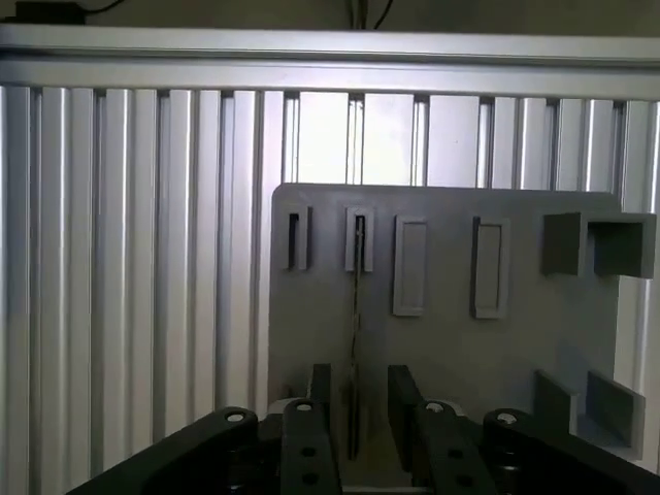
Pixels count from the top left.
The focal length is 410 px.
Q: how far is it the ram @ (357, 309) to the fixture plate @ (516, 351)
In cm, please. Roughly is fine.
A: It's about 10 cm.
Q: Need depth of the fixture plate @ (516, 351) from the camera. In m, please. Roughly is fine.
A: 0.24 m, roughly.
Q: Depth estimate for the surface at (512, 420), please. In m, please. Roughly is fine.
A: Depth: 0.10 m.
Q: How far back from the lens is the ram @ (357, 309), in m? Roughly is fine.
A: It's 0.24 m away.
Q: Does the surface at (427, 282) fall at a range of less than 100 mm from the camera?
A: no
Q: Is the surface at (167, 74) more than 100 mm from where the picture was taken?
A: yes
